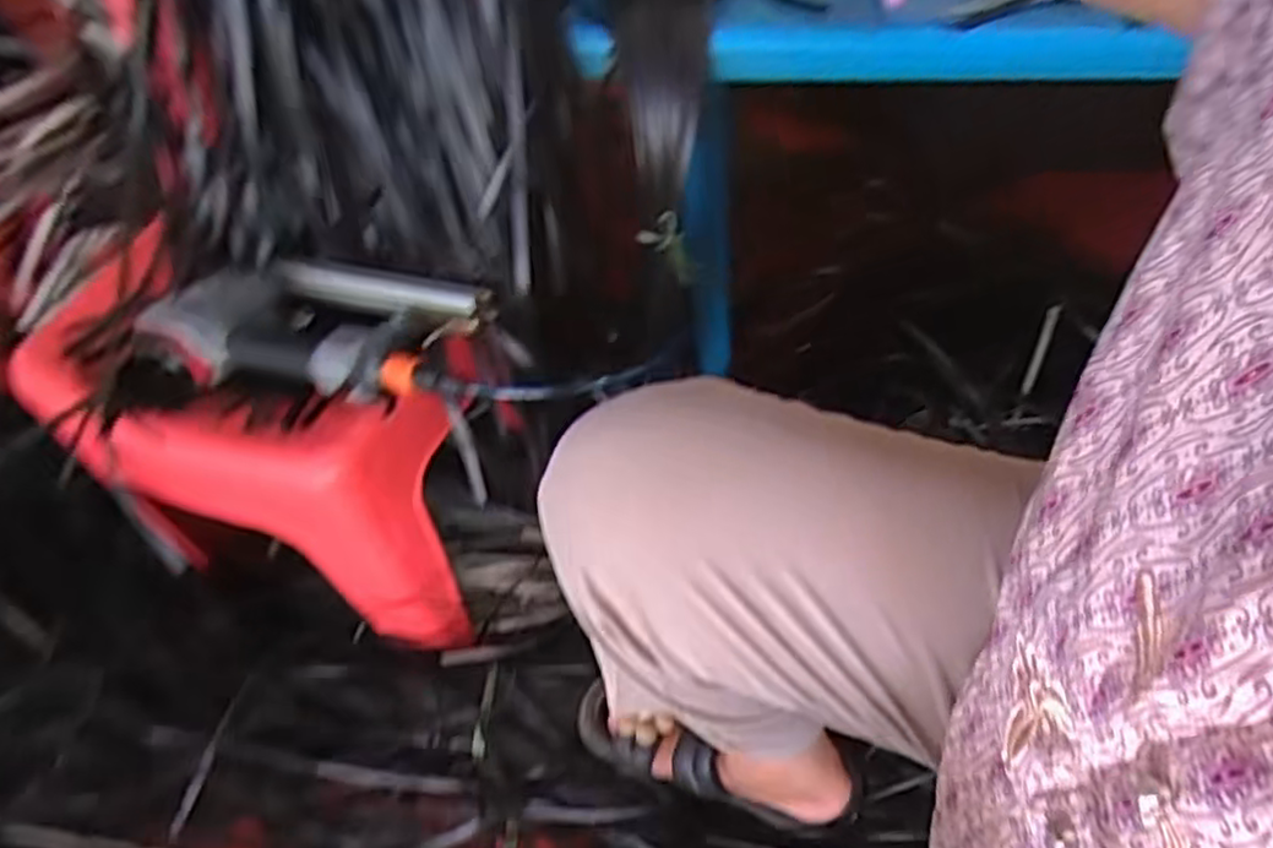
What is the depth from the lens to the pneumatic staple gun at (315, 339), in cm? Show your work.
Opposite edges: (157, 301), (471, 332)
Physical span across the line of sight ≈ 25.3 cm
Apparent span = sqrt((471 - 157)^2 + (332 - 301)^2) = 316 px
Focal length ≈ 820 px
Depth = focal length * physical span / apparent span = 820 * 25.3 / 316 = 65.7 cm
